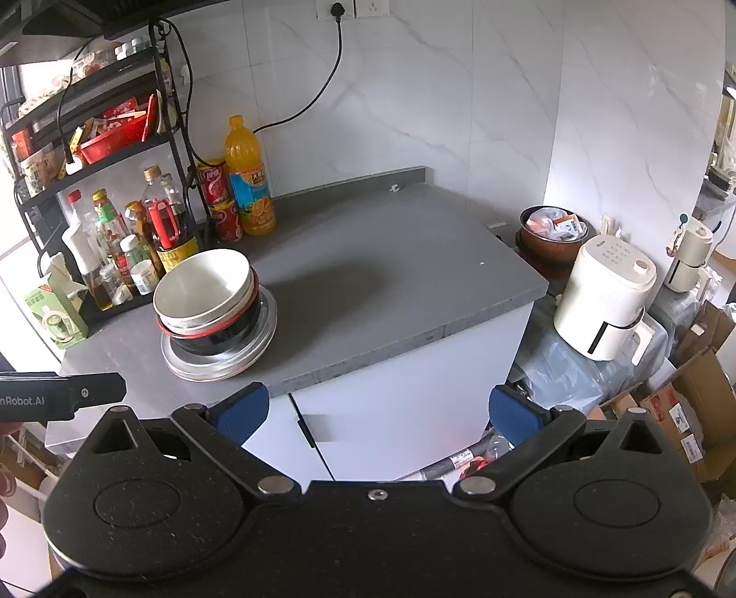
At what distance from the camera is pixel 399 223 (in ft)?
2.54

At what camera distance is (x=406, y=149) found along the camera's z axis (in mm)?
874

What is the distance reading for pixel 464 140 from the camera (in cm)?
92.1

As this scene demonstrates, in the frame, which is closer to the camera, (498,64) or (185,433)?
(185,433)

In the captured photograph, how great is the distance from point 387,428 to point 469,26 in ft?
3.46

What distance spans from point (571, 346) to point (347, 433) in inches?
23.59

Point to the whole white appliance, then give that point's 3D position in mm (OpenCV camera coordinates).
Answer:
(603, 299), at (506, -9, 652)

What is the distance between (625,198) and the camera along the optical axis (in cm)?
84.9

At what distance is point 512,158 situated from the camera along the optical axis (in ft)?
3.37

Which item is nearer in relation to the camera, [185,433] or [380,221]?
[185,433]

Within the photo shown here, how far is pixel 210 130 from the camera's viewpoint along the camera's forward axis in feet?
2.10

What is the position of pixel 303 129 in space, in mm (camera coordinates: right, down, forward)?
(-181, -421, 735)

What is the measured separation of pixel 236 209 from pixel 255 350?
425 mm

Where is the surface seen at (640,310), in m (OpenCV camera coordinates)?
(0.635, 0.016, 0.652)

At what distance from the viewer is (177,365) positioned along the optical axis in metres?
0.44

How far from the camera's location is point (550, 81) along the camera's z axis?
2.856ft

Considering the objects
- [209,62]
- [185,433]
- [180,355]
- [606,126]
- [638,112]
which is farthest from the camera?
[606,126]

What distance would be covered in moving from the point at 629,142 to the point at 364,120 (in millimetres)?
807

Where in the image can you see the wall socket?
(372,8)
